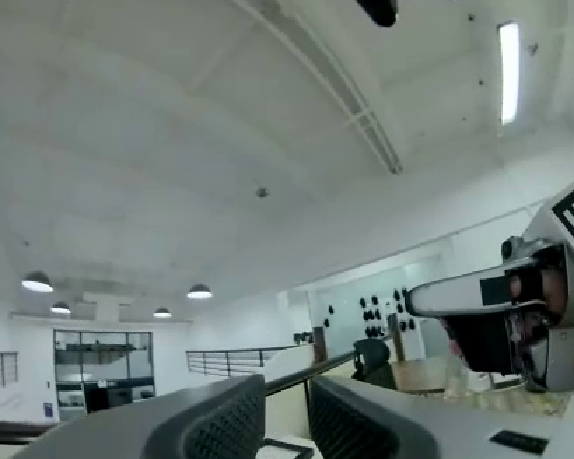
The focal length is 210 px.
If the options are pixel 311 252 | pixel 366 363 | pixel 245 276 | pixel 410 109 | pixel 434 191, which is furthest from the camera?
pixel 245 276

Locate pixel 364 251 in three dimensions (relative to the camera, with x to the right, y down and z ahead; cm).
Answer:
(125.0, 32.3, 328.8)

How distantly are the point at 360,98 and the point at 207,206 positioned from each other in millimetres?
2806

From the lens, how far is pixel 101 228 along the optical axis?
332.5 centimetres

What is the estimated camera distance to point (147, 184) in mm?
2916

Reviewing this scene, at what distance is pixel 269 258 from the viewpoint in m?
4.362

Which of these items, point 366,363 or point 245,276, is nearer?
point 366,363

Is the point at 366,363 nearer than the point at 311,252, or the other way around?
the point at 366,363

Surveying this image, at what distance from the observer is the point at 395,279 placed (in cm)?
458.5

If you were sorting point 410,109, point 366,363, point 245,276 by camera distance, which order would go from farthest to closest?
point 245,276, point 410,109, point 366,363

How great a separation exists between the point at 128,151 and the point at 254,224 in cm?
262.2

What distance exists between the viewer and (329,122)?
2.669 m

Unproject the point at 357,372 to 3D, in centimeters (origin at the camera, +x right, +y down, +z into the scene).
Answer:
(34.9, 67.7, 83.8)

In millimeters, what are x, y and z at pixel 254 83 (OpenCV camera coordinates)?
(-338, -1578, 2113)

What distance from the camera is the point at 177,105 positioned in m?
2.126

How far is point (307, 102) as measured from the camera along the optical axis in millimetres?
2401

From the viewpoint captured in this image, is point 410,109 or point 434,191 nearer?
point 410,109

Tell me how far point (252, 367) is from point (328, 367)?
3.965 m

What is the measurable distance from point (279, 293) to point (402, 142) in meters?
3.670

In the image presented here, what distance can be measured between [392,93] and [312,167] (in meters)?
1.538

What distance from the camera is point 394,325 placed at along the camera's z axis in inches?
106.58

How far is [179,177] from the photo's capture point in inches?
117.63

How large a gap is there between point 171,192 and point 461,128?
14.971 feet
